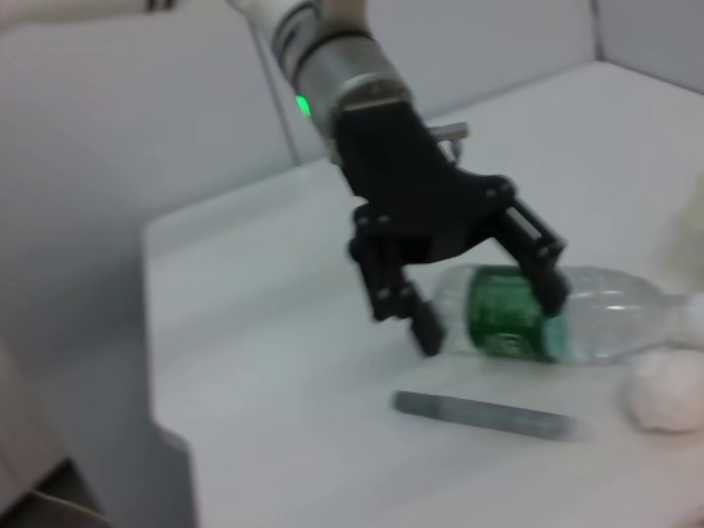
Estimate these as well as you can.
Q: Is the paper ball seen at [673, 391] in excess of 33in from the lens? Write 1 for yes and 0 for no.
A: 0
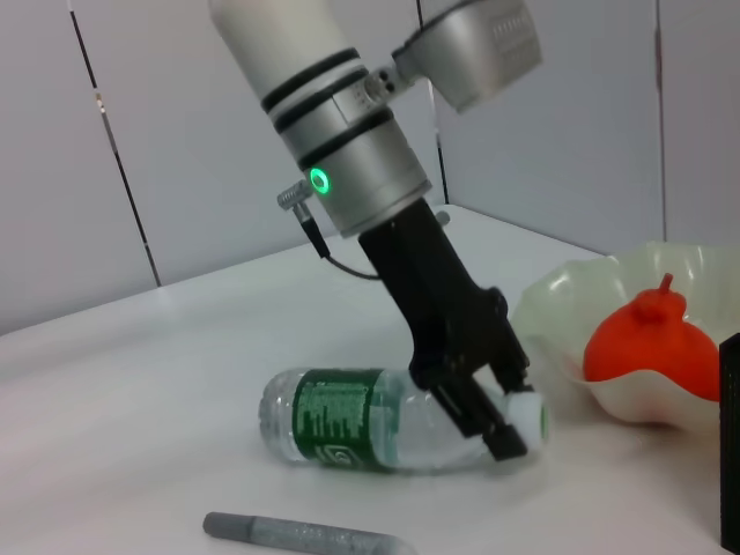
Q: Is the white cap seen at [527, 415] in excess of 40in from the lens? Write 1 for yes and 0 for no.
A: 0
